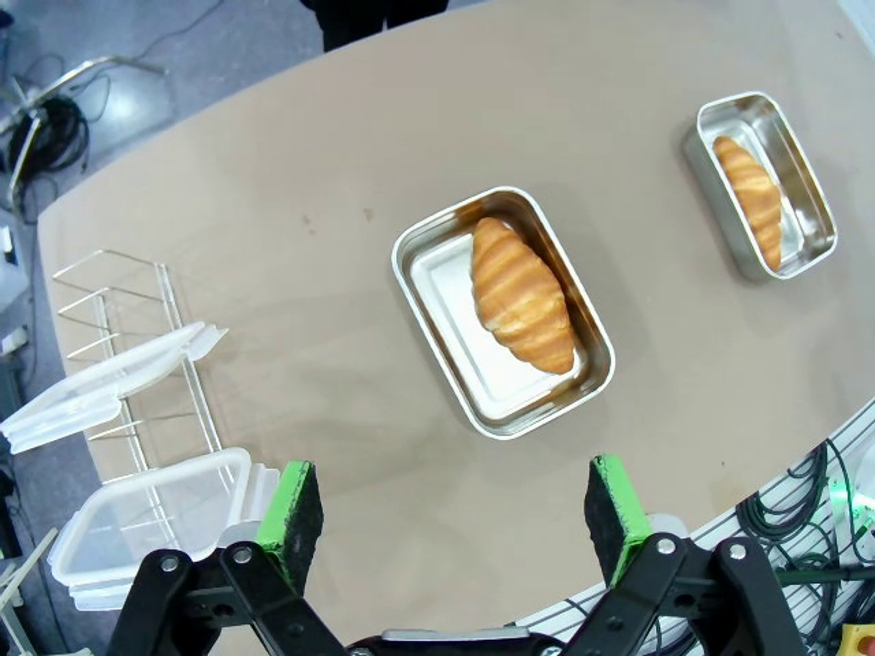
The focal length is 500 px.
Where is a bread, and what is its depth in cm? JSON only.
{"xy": [517, 293], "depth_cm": 38.9}
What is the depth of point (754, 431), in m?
0.424
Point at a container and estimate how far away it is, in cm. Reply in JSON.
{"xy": [752, 119], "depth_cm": 43.9}
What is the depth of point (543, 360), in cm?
40.5
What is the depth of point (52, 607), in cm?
122.6
